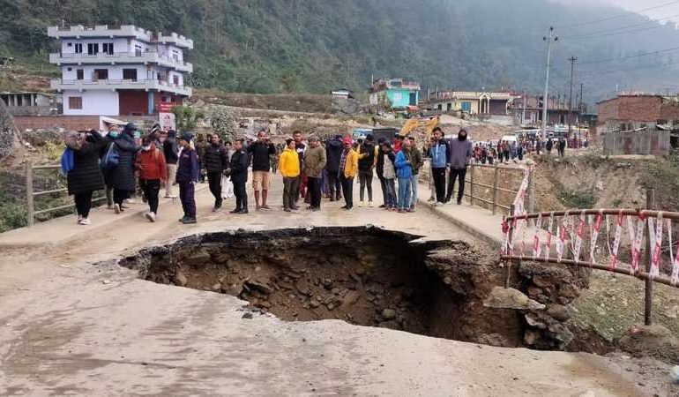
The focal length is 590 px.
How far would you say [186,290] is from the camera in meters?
6.43

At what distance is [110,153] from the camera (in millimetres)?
10453

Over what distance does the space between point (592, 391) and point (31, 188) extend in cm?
851

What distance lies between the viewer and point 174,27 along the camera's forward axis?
255 ft

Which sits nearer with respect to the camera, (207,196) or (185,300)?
(185,300)

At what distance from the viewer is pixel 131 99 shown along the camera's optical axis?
175 ft

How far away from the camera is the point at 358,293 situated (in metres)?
10.1

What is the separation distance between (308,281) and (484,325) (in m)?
3.33

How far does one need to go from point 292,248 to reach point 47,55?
219 feet

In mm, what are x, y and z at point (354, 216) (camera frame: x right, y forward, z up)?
(275, 11062, -341)

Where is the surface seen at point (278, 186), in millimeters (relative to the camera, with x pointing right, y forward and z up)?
(-2108, 20156, 410)

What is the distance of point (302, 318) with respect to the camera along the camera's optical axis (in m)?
9.48

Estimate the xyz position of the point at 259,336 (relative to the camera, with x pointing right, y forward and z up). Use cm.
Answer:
(-67, 493, -116)

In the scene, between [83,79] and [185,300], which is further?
[83,79]

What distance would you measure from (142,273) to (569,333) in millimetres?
5364

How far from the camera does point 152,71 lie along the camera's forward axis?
54312 mm

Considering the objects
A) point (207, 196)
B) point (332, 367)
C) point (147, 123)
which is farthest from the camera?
point (147, 123)

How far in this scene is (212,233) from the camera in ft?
30.2

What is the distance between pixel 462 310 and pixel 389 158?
4611 mm

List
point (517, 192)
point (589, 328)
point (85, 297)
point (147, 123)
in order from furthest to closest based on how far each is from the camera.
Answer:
point (147, 123)
point (517, 192)
point (589, 328)
point (85, 297)

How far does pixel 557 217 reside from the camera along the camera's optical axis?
7148 mm

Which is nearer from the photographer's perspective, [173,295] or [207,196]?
[173,295]

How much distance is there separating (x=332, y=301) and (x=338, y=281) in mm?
373
